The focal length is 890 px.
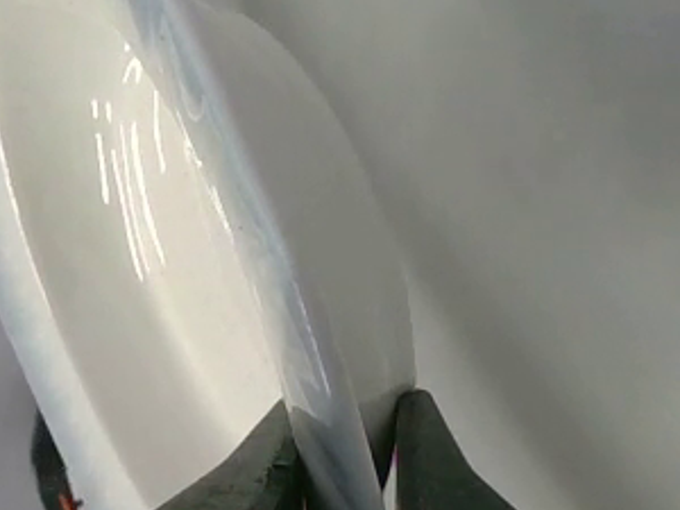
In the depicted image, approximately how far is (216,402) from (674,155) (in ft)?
0.419

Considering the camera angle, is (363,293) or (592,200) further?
(592,200)

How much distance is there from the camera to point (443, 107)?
11.04 inches

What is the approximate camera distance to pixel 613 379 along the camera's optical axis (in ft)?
0.817

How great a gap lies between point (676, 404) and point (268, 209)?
6.50 inches

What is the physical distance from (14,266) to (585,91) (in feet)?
0.500

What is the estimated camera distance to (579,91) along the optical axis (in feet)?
0.779

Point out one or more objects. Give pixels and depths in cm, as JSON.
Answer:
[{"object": "white plate", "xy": [100, 214], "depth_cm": 21.9}]

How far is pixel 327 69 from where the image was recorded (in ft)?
1.073

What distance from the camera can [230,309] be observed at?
0.206 meters

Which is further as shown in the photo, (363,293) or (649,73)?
(649,73)

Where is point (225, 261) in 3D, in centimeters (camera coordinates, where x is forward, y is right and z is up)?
(20.3, -2.6, -0.2)

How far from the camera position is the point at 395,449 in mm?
114

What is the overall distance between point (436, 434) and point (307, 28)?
9.54 inches

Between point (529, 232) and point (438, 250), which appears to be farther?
point (438, 250)

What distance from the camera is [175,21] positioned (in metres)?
0.111

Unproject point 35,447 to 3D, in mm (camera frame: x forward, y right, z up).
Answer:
(724, -245, -156)

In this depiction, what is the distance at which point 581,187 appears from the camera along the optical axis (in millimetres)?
244
